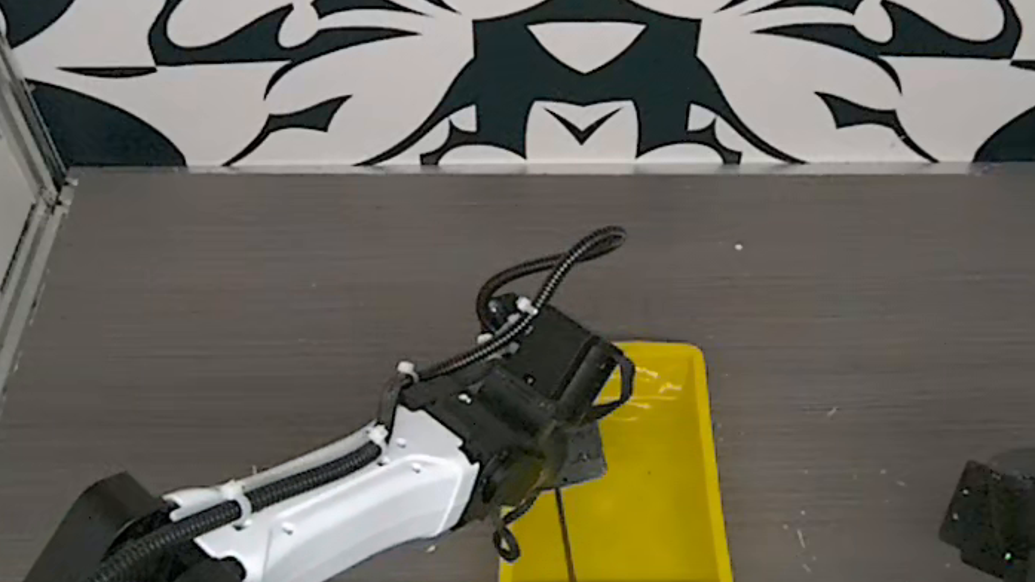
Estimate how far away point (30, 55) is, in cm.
116.0
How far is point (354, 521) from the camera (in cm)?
54.8
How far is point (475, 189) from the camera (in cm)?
125.6
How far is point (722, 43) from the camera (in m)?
1.160
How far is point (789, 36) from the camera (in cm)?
115.9
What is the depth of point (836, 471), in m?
1.005
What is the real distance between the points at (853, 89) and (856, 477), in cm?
43.7
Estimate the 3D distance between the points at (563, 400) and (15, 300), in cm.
74.9
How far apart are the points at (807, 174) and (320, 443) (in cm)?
81.2
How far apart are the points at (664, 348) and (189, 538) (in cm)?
57.5
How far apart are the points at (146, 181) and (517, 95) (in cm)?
42.6
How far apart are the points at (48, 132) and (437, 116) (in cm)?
43.0
